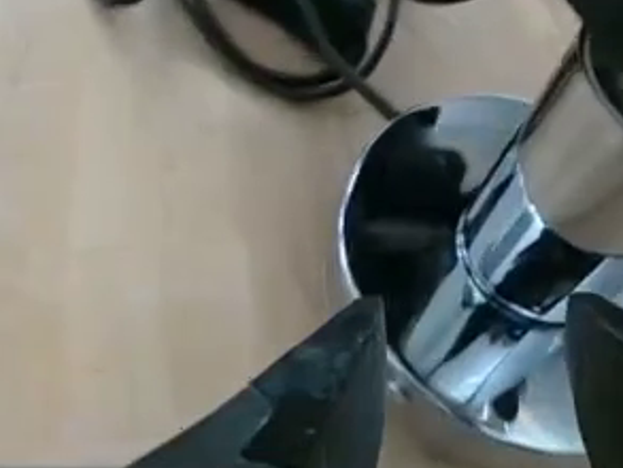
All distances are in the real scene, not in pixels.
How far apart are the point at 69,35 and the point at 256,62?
58 millimetres

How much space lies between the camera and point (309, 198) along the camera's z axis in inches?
7.90

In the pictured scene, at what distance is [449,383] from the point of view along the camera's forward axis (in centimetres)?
15.0

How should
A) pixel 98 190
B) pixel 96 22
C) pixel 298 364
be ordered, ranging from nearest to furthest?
pixel 298 364
pixel 98 190
pixel 96 22

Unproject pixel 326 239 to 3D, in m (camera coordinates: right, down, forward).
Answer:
(0.005, 0.001, 0.193)

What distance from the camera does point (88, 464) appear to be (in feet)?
0.501

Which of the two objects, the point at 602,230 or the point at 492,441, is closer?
the point at 602,230

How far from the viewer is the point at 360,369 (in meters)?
0.086

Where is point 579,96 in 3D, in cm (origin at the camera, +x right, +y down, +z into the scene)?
(4.3, -2.2, 10.6)

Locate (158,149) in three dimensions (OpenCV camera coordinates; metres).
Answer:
(-0.042, -0.024, 0.205)

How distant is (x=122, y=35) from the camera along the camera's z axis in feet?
0.758

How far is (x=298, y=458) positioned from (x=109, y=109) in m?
0.168

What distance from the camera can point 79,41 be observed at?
22.7cm

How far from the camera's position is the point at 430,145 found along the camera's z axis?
0.569 feet

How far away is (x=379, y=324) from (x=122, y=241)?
106 millimetres

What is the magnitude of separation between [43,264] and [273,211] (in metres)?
0.058

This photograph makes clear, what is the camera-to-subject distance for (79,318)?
17.2cm

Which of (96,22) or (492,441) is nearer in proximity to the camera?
(492,441)

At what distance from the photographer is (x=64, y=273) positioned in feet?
0.586

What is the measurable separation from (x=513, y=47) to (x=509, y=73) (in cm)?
1.6

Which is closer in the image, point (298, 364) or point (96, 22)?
point (298, 364)

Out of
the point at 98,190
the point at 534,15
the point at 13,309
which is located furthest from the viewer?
the point at 534,15

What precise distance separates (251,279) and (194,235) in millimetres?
20
